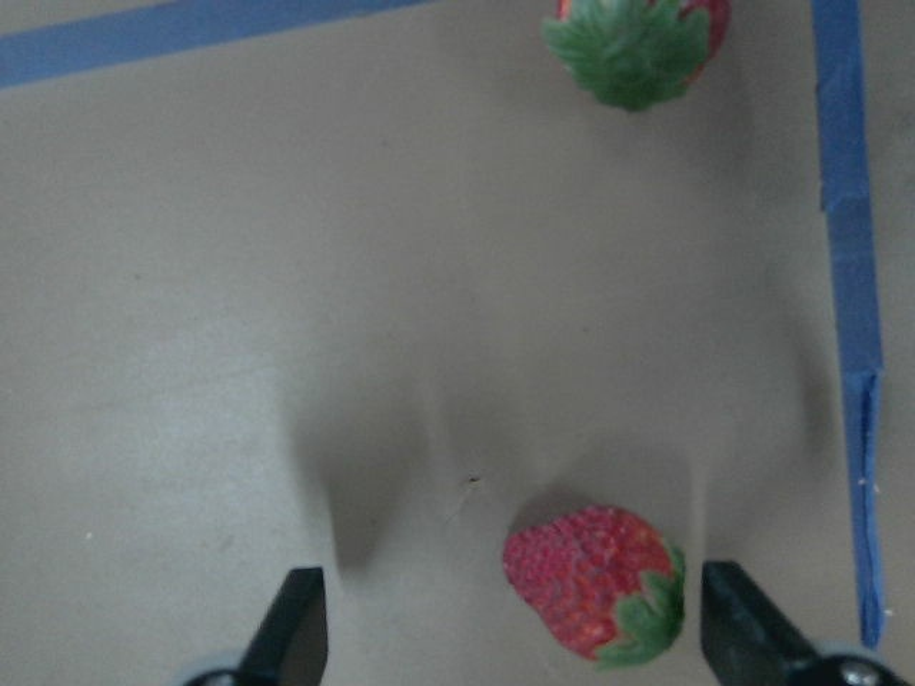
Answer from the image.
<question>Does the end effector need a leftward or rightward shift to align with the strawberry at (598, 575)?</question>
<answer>right</answer>
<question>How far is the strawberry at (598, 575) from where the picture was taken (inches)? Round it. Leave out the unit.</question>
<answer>5</answer>
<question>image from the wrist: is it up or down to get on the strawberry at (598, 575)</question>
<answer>up</answer>
